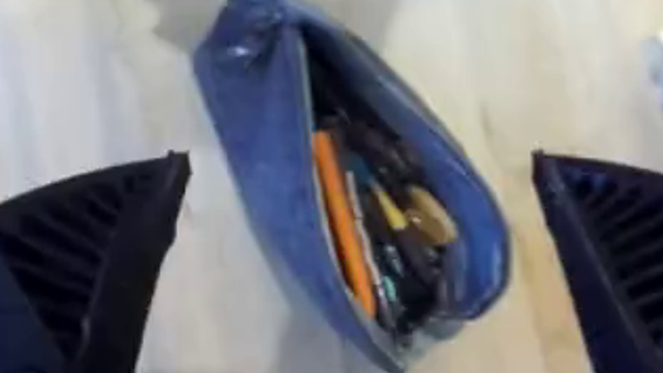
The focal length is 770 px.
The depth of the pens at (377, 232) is 18.0in.
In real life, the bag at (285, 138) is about 9.0in long.
